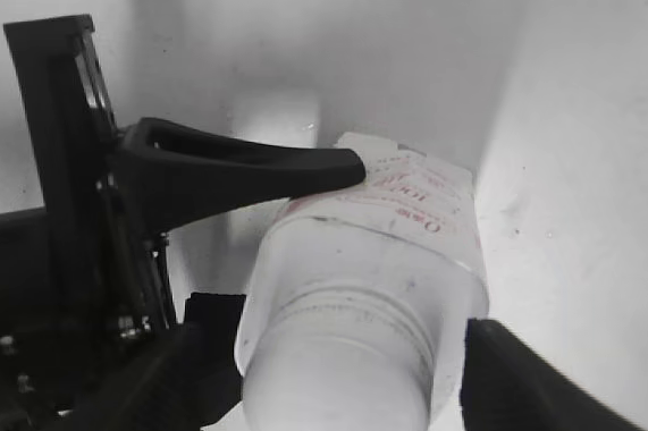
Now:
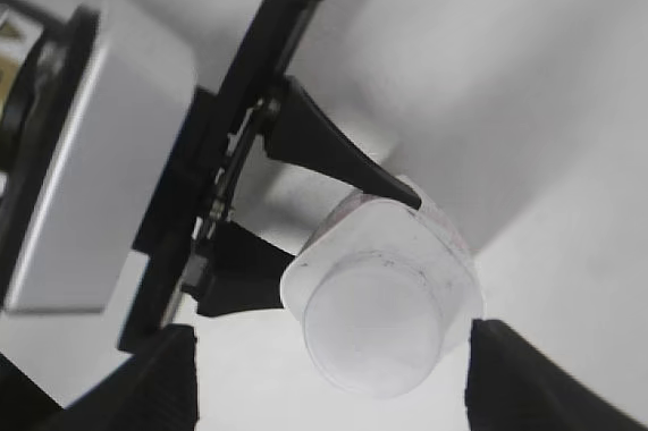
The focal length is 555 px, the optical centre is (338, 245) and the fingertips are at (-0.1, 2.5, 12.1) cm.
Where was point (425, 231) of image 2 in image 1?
[348, 232]
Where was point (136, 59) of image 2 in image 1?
out of view
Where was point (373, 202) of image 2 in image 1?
[273, 230]
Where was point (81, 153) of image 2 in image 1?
out of view
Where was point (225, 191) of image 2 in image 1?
[125, 302]
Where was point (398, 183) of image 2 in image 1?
[329, 158]
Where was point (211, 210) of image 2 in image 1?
[121, 331]
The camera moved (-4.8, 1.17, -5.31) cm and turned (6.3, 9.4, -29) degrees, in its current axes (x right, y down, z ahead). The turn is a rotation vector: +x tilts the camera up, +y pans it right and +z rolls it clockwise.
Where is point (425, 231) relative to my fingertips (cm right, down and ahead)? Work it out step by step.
In image 1: (348, 232)
Lens distortion: small
With the camera's turn undone = (348, 232) rotated by (-6.3, -9.4, 29) degrees = (250, 275)
Shift in x = 250 - 425 = -175 px
Pixels from centre = 250 - 338 = -88 px
Depth = (focal length * move right - pixels from centre * move ahead) / shift = (555 * (-4.8) - (-88) * (-5.31)) / (-175) = (-2664 - 467.28) / (-175) = -3131.28 / (-175) = 17.9 cm
Right of the camera = (x - centre x) * depth / focal length = (425 - 338) * 17.9 / 555 = 2.8 cm
Down from the camera = (y - centre y) * depth / focal length = (231 - 245) * 17.9 / 555 = -0.5 cm
From the fingertips = (right, down, depth) - fingertips = (2.8, -0.5, 17.9) - (-0.1, 2.5, 12.1) = (2.9, -3.0, 5.8) cm
Between the fingers? no
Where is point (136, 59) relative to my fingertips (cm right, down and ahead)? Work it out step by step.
In image 1: out of view, so can't triangulate
Depth ~ 11.4 cm
Right of the camera = (x - centre x) * depth / focal length = (136 - 338) * 11.4 / 555 = -4.1 cm
Down from the camera = (y - centre y) * depth / focal length = (59 - 245) * 11.4 / 555 = -3.8 cm
From the fingertips = (right, down, depth) - fingertips = (-4.1, -3.8, 11.4) - (-0.1, 2.5, 12.1) = (-4.0, -6.3, -0.7) cm
Between the fingers? no
